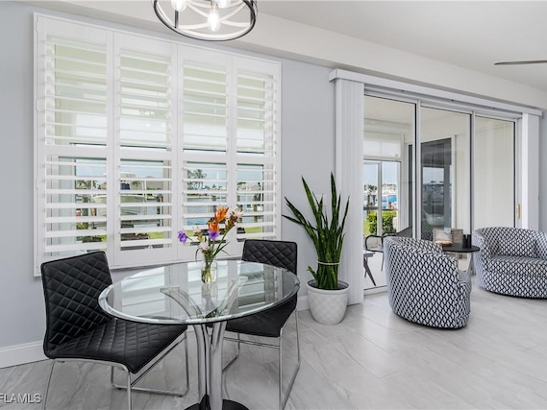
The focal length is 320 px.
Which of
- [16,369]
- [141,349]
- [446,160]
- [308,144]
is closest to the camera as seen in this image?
[141,349]

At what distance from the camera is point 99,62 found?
2.58m

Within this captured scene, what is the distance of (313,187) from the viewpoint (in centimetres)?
349

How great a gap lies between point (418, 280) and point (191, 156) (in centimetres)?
238

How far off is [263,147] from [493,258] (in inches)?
126

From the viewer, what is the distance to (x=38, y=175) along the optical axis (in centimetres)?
242

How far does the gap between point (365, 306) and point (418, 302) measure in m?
0.71

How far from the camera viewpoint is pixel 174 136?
2.86 metres

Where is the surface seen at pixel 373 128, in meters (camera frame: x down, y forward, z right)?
(-0.97, 4.00, 1.26)

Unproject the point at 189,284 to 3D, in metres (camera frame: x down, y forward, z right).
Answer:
(0.47, 1.91, -0.49)

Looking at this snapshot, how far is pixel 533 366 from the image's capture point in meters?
2.26

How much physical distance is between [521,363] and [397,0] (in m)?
3.07

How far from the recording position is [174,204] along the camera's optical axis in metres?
2.84

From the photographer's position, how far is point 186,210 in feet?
9.53

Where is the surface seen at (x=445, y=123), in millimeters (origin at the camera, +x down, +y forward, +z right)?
(-1174, 4550, 2474)

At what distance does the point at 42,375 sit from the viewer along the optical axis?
227 cm

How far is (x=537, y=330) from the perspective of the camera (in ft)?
9.34

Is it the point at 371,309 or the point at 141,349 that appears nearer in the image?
the point at 141,349

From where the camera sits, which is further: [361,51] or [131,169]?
[361,51]

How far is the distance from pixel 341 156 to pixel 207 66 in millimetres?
1647

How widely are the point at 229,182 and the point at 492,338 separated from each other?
8.84ft

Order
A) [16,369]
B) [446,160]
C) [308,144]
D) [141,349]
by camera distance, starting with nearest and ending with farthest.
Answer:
[141,349]
[16,369]
[308,144]
[446,160]
